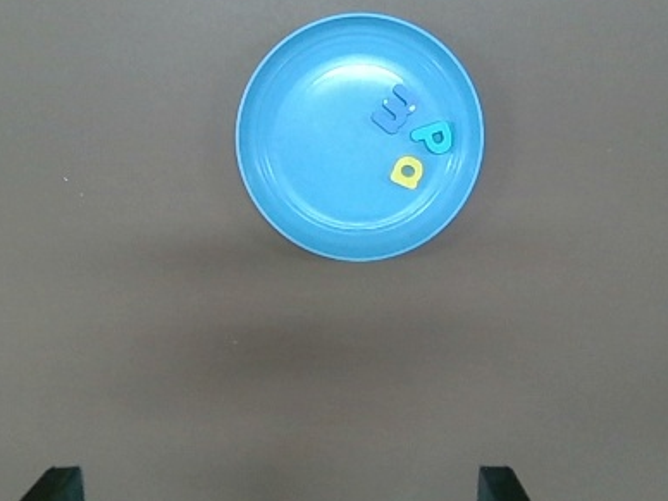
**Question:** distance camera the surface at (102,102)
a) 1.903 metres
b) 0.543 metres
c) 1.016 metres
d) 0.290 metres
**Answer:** b)

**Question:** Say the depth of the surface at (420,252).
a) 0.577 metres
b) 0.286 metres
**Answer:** a)

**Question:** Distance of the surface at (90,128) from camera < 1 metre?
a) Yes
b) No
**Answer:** a)

